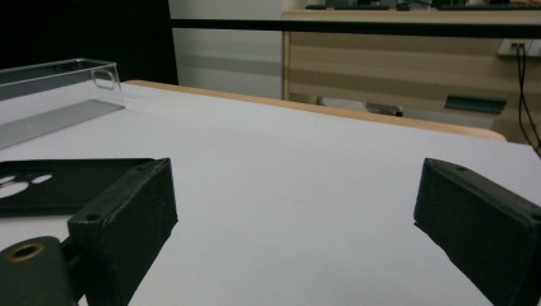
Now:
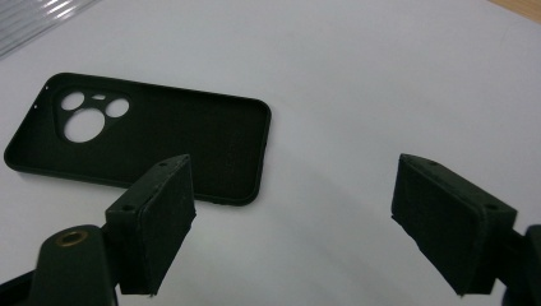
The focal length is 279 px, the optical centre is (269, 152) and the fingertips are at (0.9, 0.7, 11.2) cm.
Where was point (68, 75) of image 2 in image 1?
[5, 164]
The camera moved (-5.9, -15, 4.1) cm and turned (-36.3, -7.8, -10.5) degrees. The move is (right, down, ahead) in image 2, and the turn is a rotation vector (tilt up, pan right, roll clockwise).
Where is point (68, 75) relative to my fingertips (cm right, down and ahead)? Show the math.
Match in image 1: (5, 164)
Lens distortion: small
Corrected for the turn = (5, 164) rotated by (36.3, 7.8, 10.5) degrees = (35, -80)
Parallax in y = -80 - 75 = -155 px
Pixels from centre = -80 - 152 = -232 px
Depth = (focal length * move down - pixels from centre * move ahead) / parallax = (279 * (-15) - (-232) * 4.1) / (-155) = (-4185 - (-951.2)) / (-155) = -3233.8 / (-155) = 20.9 cm
Right of the camera ≈ -15.3 cm
Down from the camera ≈ -5.8 cm
Offset = (right, down, depth) - fingertips = (-15.3, -5.8, 20.9) - (0.9, 0.7, 11.2) = (-16.2, -6.5, 9.7) cm
Between the fingers? no
